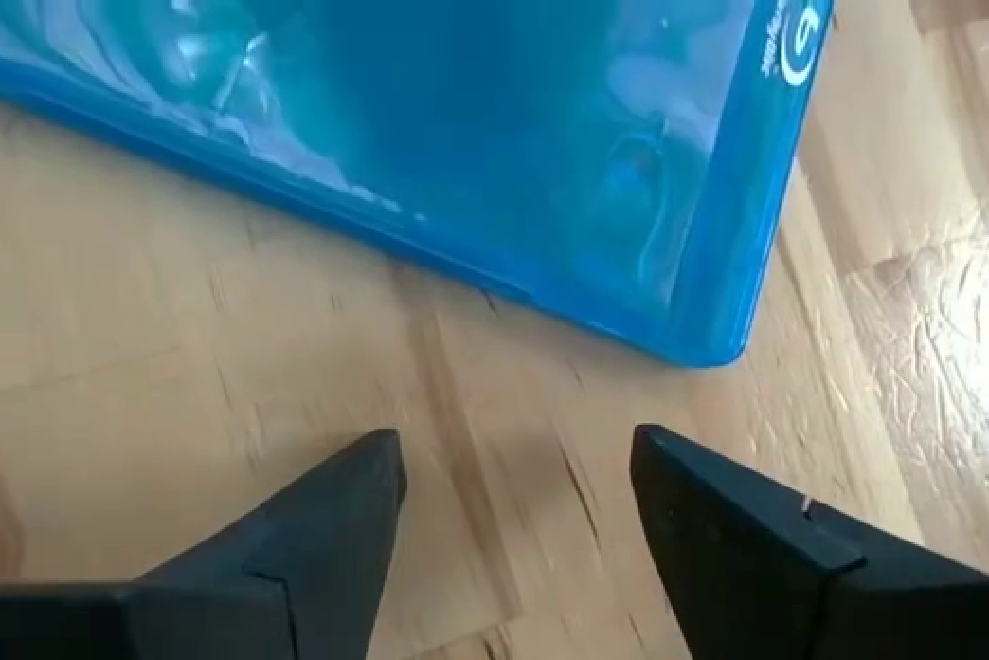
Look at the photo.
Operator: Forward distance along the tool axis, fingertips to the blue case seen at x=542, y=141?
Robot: 3cm
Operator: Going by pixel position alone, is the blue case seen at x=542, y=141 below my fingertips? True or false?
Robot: false
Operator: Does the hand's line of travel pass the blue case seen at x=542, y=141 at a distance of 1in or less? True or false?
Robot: false
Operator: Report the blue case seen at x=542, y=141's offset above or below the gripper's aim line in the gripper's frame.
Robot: up 5cm
